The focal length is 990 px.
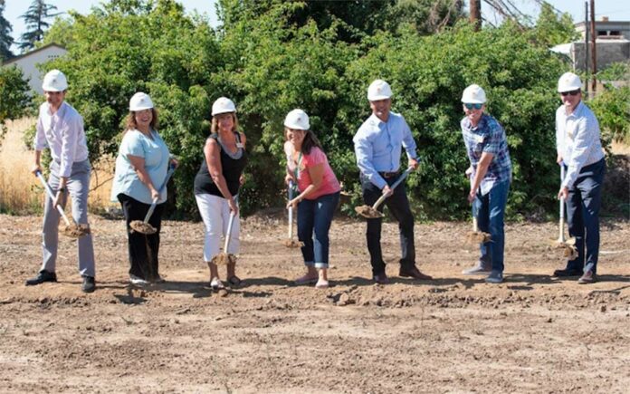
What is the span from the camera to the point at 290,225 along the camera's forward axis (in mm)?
10352

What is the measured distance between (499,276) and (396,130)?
6.32 feet

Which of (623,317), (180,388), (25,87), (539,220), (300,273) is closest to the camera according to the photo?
(180,388)

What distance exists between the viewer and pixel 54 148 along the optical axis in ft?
33.0

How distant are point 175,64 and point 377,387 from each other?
10.3 m

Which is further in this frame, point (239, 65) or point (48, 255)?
point (239, 65)

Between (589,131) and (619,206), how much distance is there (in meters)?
6.91

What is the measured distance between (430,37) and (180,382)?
11.3 m

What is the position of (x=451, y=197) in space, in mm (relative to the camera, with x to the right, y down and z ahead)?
(2180, 0, 15812)

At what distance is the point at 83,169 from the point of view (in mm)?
10125

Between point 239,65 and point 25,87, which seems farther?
point 25,87

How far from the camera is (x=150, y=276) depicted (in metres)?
10.6

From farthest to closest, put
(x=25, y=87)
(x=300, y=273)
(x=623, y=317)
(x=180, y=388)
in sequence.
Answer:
(x=25, y=87)
(x=300, y=273)
(x=623, y=317)
(x=180, y=388)

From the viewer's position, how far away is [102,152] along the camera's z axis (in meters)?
16.8

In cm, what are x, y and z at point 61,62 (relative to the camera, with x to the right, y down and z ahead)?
(-450, -237, 1750)

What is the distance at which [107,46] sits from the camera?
57.5ft

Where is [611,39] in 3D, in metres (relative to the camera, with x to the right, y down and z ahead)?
(20.89, -11.10, 69.62)

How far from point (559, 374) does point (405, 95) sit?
924 centimetres

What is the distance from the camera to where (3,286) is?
10.6m

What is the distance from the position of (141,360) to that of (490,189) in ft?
14.6

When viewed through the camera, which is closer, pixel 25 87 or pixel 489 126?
pixel 489 126

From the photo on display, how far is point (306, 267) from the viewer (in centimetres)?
1112

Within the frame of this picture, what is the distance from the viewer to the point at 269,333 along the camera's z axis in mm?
8617
